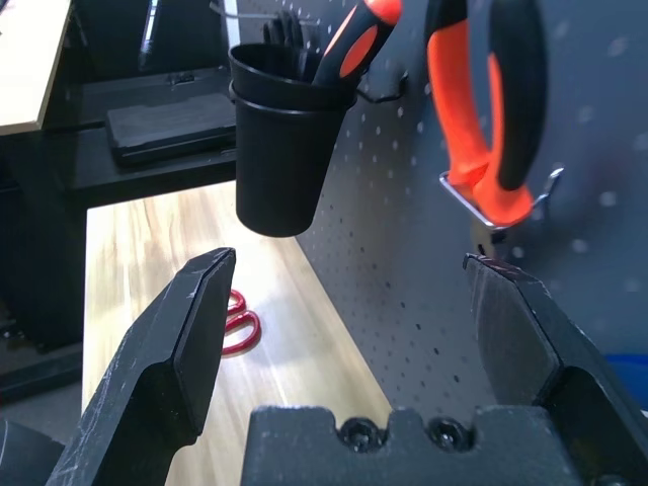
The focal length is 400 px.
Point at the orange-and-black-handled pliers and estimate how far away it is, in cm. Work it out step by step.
Pixel: (366, 29)
Endpoints: (338, 29), (376, 54)
Span in the image = √((376 − 338)² + (54 − 29)²) = 45 px
Actual span ≈ 2.4 cm
Distance from the camera = focal length × actual span / span in the image = 400 × 2.4 / 45 = 21.3 cm
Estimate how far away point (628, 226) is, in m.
0.152
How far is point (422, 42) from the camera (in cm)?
23.8
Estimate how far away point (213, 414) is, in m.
0.401
